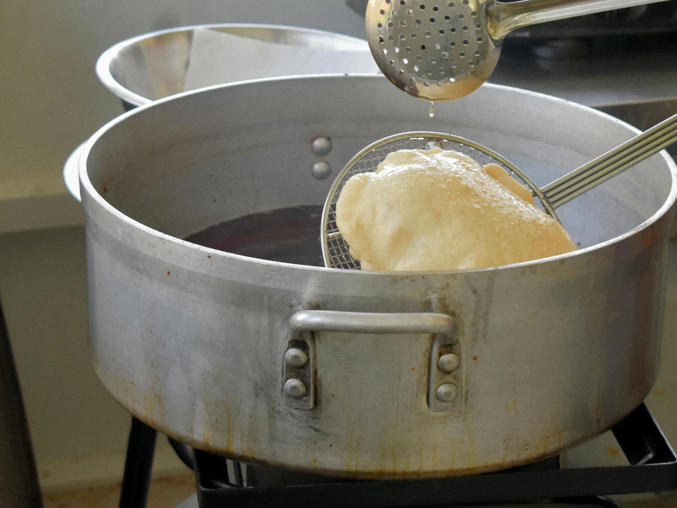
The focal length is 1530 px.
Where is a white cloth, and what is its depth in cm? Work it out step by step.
Location: (267, 58)
Opposite edges: (189, 58), (373, 58)
Size in the image = 373 − 189 = 184 px
Real size ≈ 19.9 cm
Depth = focal length × real size ÷ size in the image = 1530 × 19.9 ÷ 184 = 165.5 cm
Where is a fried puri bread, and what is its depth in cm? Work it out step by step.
Location: (443, 215)
Opposite edges: (336, 205), (563, 228)
Size in the image = √((563 − 336)² + (228 − 205)²) = 228 px
Real size ≈ 17.1 cm
Depth = focal length × real size ÷ size in the image = 1530 × 17.1 ÷ 228 = 114.8 cm
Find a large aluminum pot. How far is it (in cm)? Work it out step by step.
Location: (401, 321)
Opposite edges: (89, 258), (658, 321)
Size in the image = √((658 − 89)² + (321 − 258)²) = 572 px
Real size ≈ 39.3 cm
Depth = focal length × real size ÷ size in the image = 1530 × 39.3 ÷ 572 = 105.1 cm
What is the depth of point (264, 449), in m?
1.05
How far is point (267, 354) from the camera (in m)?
1.02
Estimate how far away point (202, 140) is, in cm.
136.1
